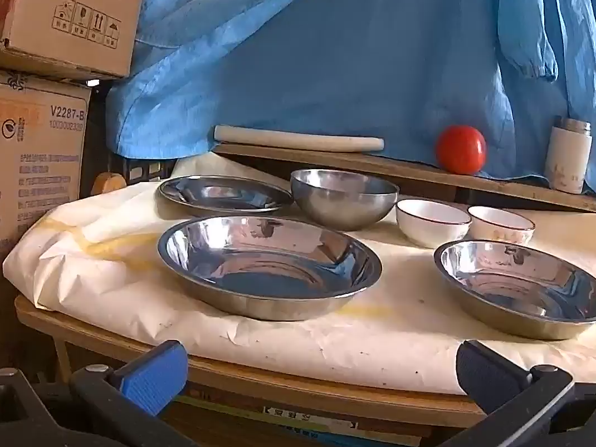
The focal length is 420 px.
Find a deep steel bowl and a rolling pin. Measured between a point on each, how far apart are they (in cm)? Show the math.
Deep steel bowl: pixel (343, 197), depth ≈ 43.0 cm
Rolling pin: pixel (298, 139), depth ≈ 54.7 cm
Offset across the image ≈ 10.7 cm
Depth offset = 54.7 - 43.0 = 11.7 cm
Total distance = sqrt(offset across the image^2 + depth offset^2) = sqrt(10.7^2 + 11.7^2) = 15.9 cm
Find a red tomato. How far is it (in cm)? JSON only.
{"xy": [460, 149], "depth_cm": 51.6}
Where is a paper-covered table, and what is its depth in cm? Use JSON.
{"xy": [373, 339], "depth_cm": 23.8}
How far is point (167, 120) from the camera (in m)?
0.47
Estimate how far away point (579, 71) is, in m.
0.50
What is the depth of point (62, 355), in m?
0.27
